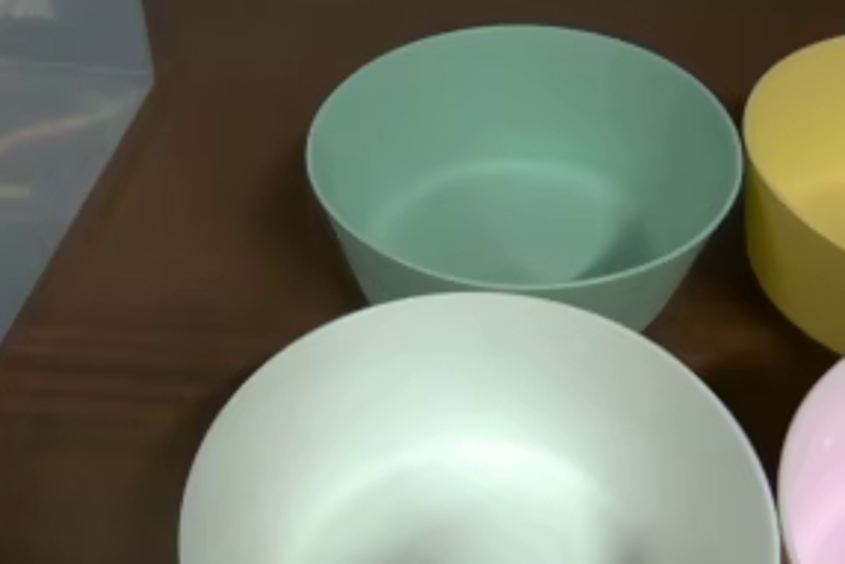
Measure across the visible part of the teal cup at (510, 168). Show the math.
Actual size ≈ 12.1 cm
Edge pixels: (307, 148), (737, 192)
Size in the image = √((737 - 307)² + (192 - 148)²) = 432 px
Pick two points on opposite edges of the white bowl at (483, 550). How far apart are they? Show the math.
Actual size ≈ 12.1 cm
Edge pixels: (181, 550), (778, 550)
Size in the image = 778 - 181 = 597 px
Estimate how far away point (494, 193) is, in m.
0.33
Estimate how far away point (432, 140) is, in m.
0.32
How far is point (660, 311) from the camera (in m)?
0.29
